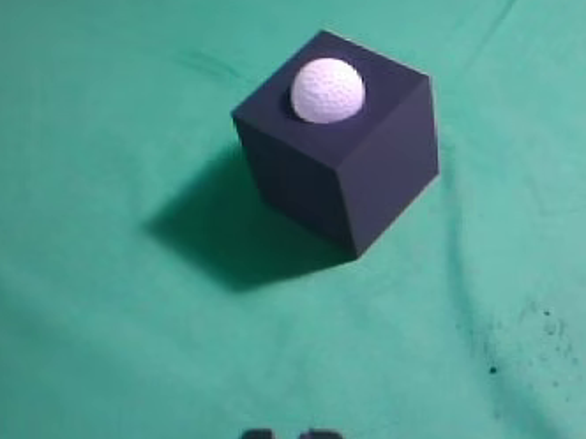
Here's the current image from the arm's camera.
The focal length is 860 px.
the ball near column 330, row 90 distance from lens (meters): 0.47
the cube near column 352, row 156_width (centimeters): 12
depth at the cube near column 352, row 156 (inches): 18
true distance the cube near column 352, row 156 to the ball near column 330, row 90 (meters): 0.04
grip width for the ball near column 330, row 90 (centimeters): 4
